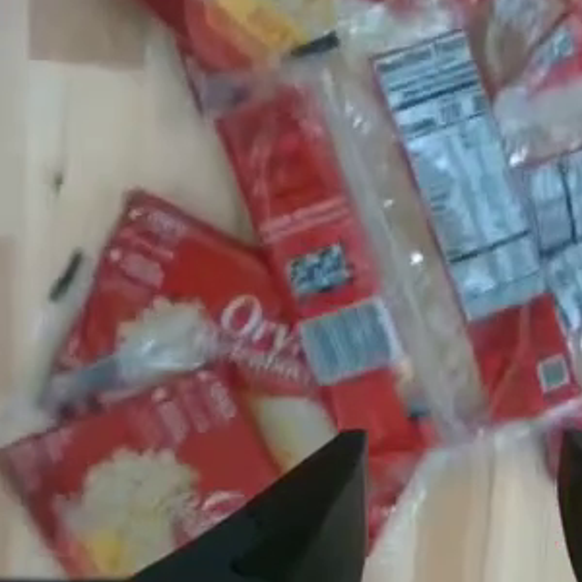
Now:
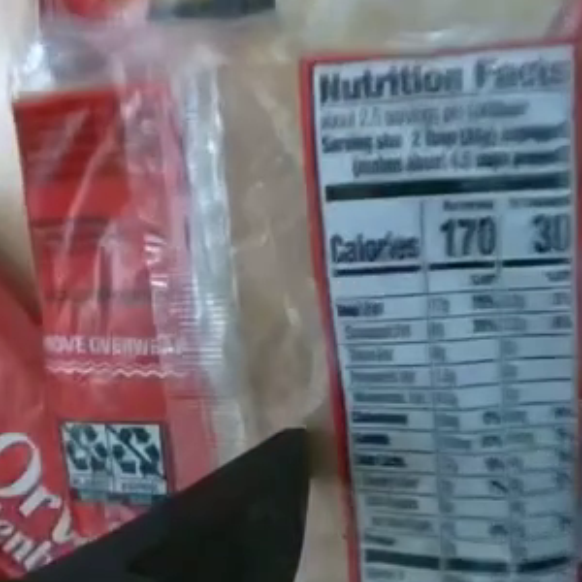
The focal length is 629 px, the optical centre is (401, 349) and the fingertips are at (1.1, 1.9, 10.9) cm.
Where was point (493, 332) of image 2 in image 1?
[471, 146]
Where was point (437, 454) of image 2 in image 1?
[466, 203]
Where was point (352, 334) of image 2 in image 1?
[419, 163]
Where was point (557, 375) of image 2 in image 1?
[498, 158]
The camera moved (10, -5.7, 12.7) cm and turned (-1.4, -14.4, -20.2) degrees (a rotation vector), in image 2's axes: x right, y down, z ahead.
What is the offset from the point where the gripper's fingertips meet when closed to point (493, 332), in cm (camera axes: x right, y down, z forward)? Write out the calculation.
Same point in image 1: (471, 146)
Lens distortion: small
Without the rotation = (471, 146) rotated by (1.4, 14.4, 20.2) degrees = (714, 182)
Parallax in x = 714 - 493 = 221 px
Pixels from centre = 714 - 401 = 313 px
Depth = (focal length * move right - pixels from centre * move ahead) / parallax = (629 * 10 - 313 * 12.7) / 221 = (6290 - 3975.1) / 221 = 2314.9 / 221 = 10.5 cm
Right of the camera = (x - centre x) * depth / focal length = (493 - 401) * 10.5 / 629 = 1.5 cm
Down from the camera = (y - centre y) * depth / focal length = (332 - 349) * 10.5 / 629 = -0.3 cm
Offset = (right, down, depth) - fingertips = (1.5, -0.3, 10.5) - (1.1, 1.9, 10.9) = (0.4, -2.2, -0.4) cm
Between the fingers? no
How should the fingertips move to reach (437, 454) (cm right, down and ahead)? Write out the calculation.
Same point in image 1: (466, 203)
Lens distortion: small
Without the rotation = (466, 203) rotated by (1.4, 14.4, 20.2) degrees = (686, 239)
Parallax in x = 686 - 437 = 249 px
Pixels from centre = 686 - 401 = 285 px
Depth = (focal length * move right - pixels from centre * move ahead) / parallax = (629 * 10 - 285 * 12.7) / 249 = (6290 - 3619.5) / 249 = 2670.5 / 249 = 10.7 cm
Right of the camera = (x - centre x) * depth / focal length = (437 - 401) * 10.7 / 629 = 0.6 cm
Down from the camera = (y - centre y) * depth / focal length = (454 - 349) * 10.7 / 629 = 1.8 cm
Offset = (right, down, depth) - fingertips = (0.6, 1.8, 10.7) - (1.1, 1.9, 10.9) = (-0.5, -0.1, -0.2) cm
Between the fingers? yes
